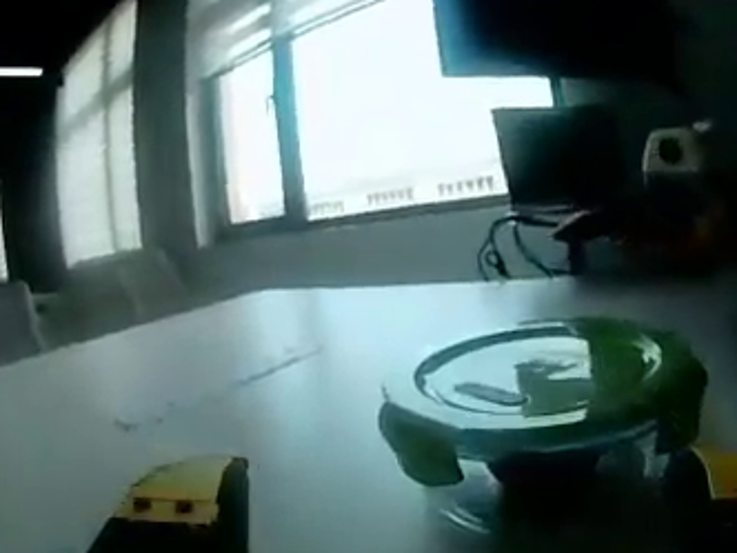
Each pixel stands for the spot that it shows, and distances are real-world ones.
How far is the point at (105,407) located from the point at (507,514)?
451 millimeters
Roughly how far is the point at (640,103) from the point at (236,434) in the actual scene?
1164 millimeters
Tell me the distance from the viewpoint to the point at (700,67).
875 millimeters
